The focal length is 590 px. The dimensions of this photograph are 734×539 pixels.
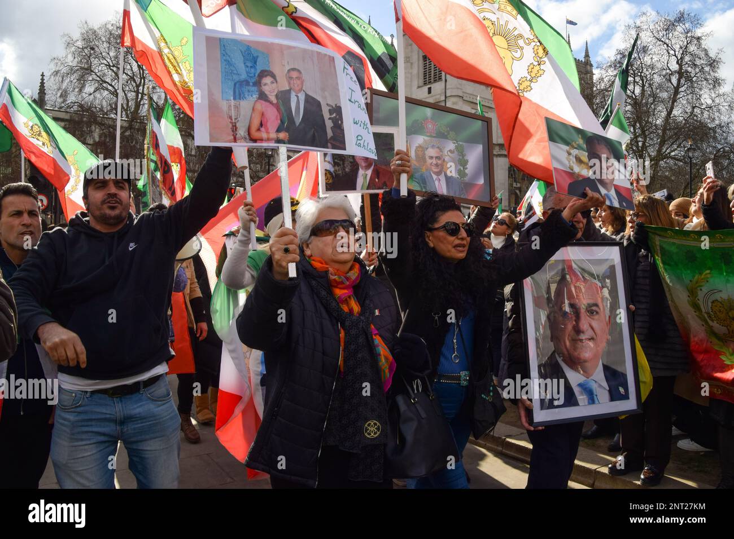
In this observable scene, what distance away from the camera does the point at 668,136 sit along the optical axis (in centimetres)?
2738

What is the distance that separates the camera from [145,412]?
2.57 metres

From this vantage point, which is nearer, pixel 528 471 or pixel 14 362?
pixel 14 362

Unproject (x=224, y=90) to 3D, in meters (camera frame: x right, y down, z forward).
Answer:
(-0.60, -0.75, 2.48)

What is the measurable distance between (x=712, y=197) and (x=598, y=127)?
90cm

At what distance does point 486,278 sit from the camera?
9.99 feet

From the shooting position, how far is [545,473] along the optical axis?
318cm

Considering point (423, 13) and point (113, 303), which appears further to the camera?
point (423, 13)

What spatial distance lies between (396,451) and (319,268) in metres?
0.86

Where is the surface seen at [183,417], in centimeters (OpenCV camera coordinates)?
(-174, 141, 562)

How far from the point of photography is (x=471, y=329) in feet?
10.1

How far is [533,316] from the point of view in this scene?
131 inches

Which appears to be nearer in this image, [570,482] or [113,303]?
[113,303]

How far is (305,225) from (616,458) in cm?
345

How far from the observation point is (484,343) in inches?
119

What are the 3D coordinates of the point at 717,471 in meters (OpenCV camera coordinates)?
(2.66, 1.53, 4.50)

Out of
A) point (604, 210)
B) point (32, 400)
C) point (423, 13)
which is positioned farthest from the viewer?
point (604, 210)

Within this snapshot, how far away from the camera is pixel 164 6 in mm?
4961

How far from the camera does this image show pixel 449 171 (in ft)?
12.4

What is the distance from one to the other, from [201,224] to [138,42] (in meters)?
3.36

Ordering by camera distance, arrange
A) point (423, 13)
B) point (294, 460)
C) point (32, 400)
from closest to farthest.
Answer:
point (294, 460) < point (32, 400) < point (423, 13)

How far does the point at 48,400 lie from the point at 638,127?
3006 centimetres

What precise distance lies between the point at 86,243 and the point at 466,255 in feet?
6.00
